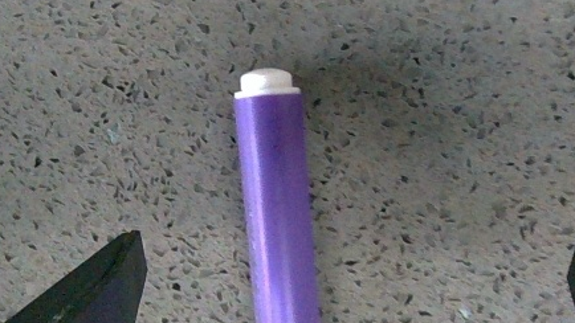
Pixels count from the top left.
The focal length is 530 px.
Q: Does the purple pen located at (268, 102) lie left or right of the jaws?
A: left
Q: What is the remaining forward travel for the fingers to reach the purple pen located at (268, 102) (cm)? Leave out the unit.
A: 2.9
